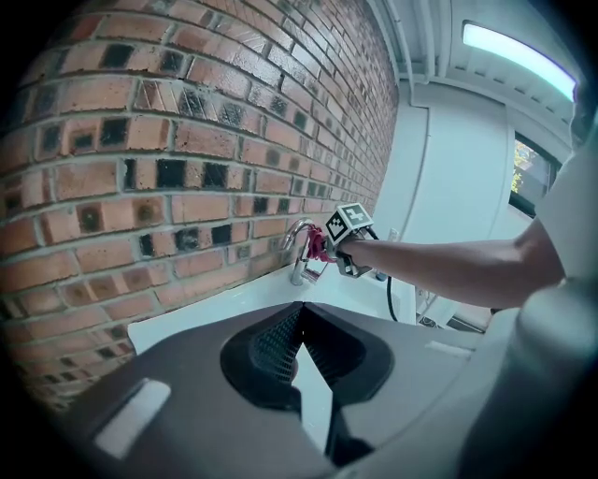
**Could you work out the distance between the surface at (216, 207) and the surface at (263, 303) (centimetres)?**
Approximately 28.3 centimetres.

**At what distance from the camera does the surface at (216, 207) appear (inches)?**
Approximately 9.9 inches.

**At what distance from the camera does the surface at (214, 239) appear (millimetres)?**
Approximately 273 millimetres.

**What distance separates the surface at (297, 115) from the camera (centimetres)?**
Approximately 29.5 centimetres.

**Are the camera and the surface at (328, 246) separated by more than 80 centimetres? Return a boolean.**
False

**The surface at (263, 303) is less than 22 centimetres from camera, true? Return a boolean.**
False

